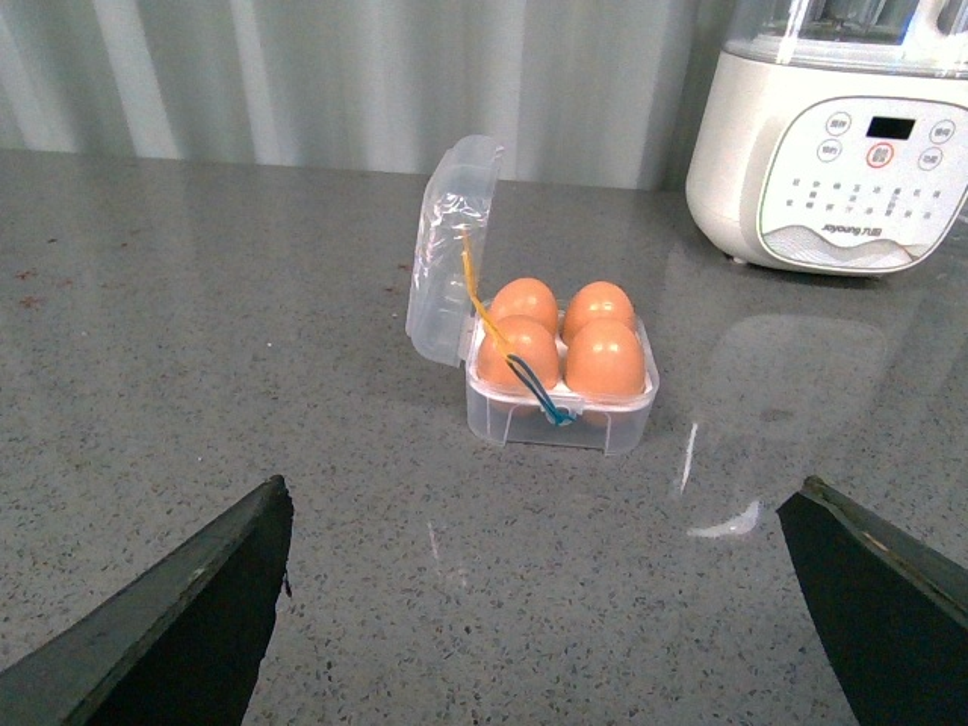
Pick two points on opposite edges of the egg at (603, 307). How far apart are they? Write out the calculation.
Physical span ≈ 3.7 cm
Opposite edges: (565, 316), (630, 302)
Span in pixels = √((630 − 565)² + (316 − 302)²) = 66 px
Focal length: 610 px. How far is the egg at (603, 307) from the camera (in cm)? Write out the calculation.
Distance = focal length × physical span ÷ span in pixels = 610 × 3.7 ÷ 66 = 34.2 cm
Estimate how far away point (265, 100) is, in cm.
72.4
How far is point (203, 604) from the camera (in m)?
0.073
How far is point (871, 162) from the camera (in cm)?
45.5
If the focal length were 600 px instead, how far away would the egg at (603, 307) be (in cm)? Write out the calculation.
Distance = focal length × physical span ÷ span in pixels = 600 × 3.7 ÷ 66 = 33.6 cm
